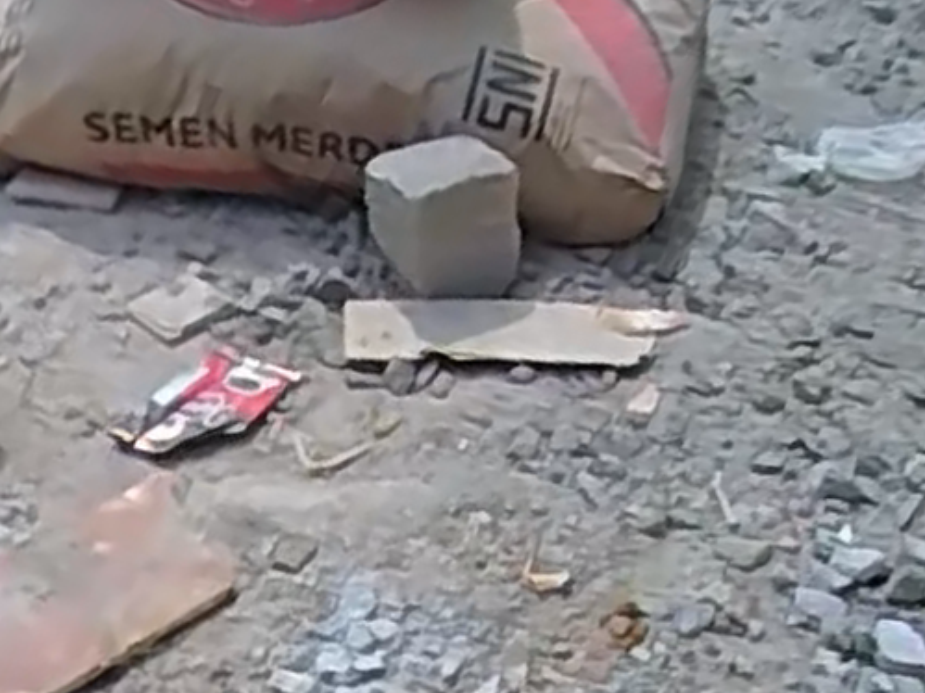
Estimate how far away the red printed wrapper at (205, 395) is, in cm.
93.6
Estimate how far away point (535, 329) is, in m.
0.998
